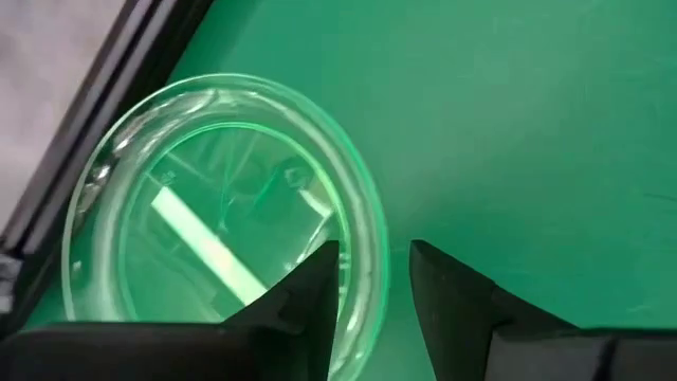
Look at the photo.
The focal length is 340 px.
> Checking: how far is the small translucent green plate at (212, 212) from my camera right now in inches?
6.1 inches or so.
> Is the small translucent green plate at (212, 212) to the gripper's left or to its right?
From what I can see, left.
